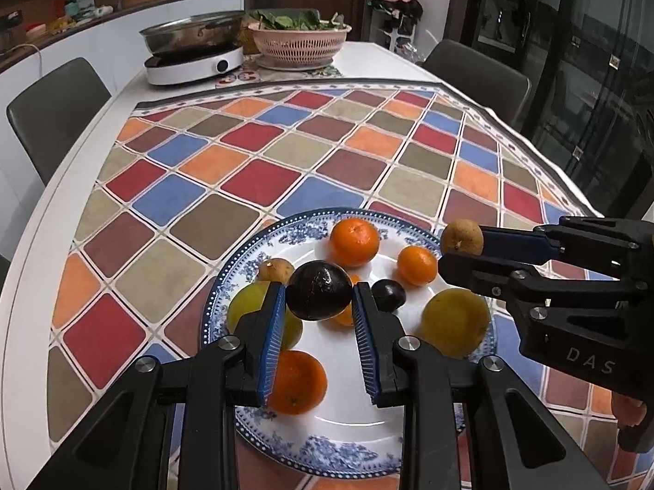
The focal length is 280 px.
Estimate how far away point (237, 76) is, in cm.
56.8
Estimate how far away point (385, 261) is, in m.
0.233
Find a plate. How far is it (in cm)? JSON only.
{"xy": [321, 445], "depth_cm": 12.8}
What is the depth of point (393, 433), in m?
0.135
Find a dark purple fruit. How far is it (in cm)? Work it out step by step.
Pixel: (319, 291)
Edges: (319, 260), (319, 320)
Span in pixels = 320 - 260 = 60 px
Actual span ~ 2.6 cm
Depth = focal length * actual span / span in pixels = 280 * 2.6 / 60 = 12.1 cm
